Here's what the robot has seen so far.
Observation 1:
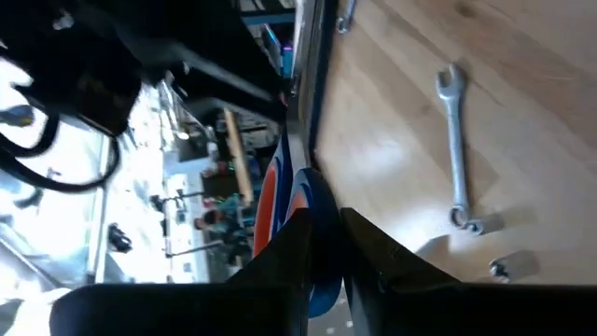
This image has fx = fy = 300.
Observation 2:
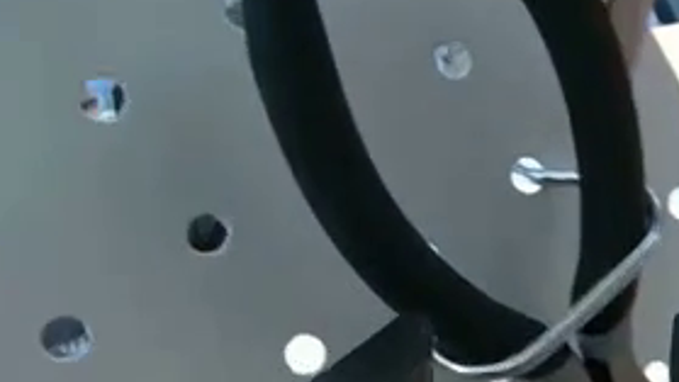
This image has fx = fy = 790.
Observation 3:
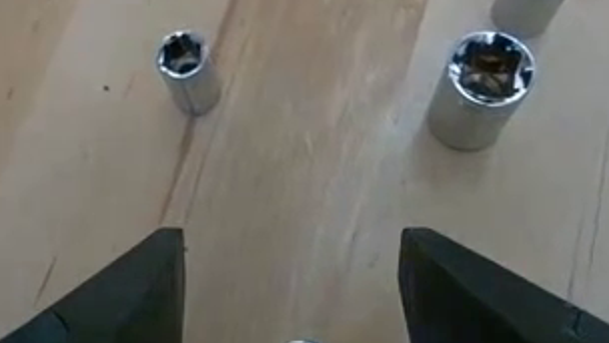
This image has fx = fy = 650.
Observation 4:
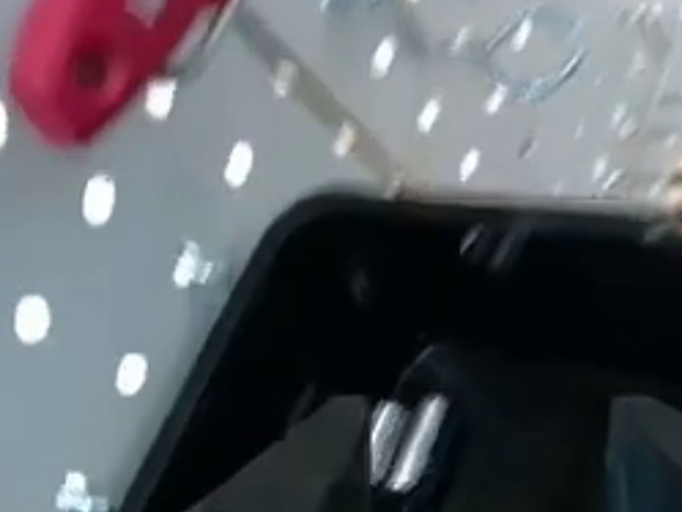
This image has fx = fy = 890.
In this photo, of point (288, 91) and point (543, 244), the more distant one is point (288, 91).
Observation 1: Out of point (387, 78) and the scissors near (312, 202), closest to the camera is the scissors near (312, 202).
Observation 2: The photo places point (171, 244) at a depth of 0.5 feet.
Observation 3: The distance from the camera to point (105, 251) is 0.5 feet.
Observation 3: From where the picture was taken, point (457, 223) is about 0.5 feet away.
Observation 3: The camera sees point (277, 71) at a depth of 0.5 feet.
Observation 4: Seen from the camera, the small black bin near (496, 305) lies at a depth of 0.6 feet.
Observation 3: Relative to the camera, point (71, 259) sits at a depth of 0.5 feet.
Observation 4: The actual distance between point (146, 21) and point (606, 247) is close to 0.3 feet.
